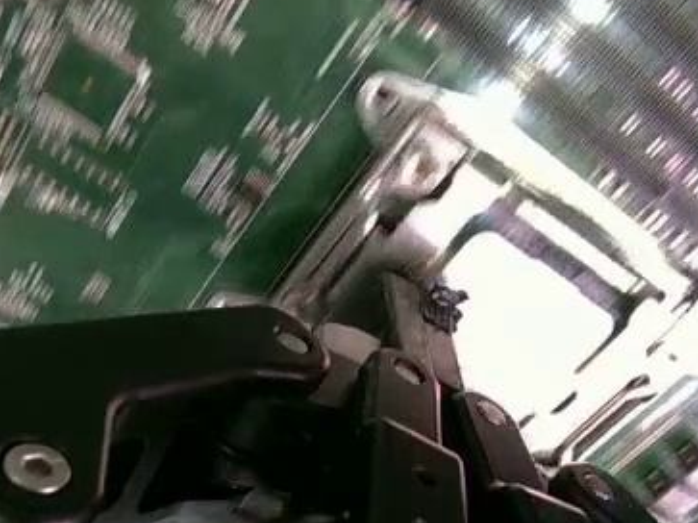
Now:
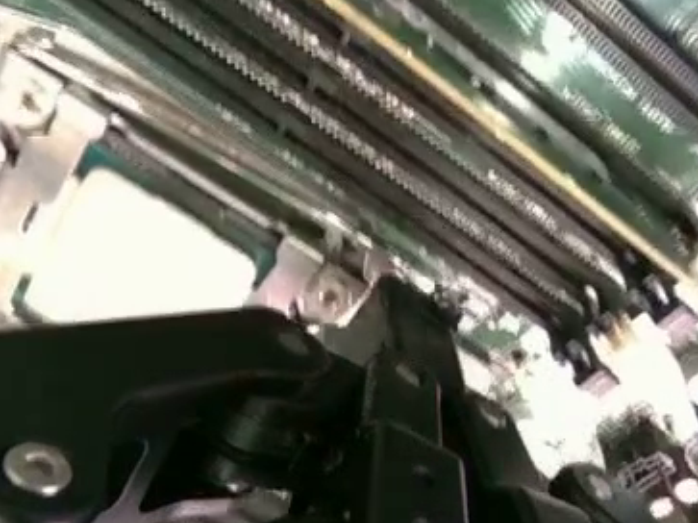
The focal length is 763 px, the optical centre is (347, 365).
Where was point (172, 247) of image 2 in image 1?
[531, 311]
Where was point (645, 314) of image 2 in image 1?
out of view
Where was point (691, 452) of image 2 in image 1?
out of view
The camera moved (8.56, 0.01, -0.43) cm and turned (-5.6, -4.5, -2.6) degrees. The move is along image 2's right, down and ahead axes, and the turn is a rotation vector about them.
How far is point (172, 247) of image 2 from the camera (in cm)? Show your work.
Match in image 1: (531, 311)
Lens distortion: small
Corrected for the turn = (531, 311) rotated by (5.6, 4.5, 2.6) degrees = (602, 243)
Disparity in x = 602 - 172 = 430 px
Pixels from centre = 602 - 347 = 255 px
Depth = (focal length * move right - pixels from centre * move ahead) / disparity = (763 * 8.56 - 255 * (-0.43)) / 430 = (6531.28 - (-109.65)) / 430 = 6640.93 / 430 = 15.4 cm
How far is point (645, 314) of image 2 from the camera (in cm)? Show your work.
Match in image 1: out of view, so can't triangulate
Depth ≈ 14.9 cm
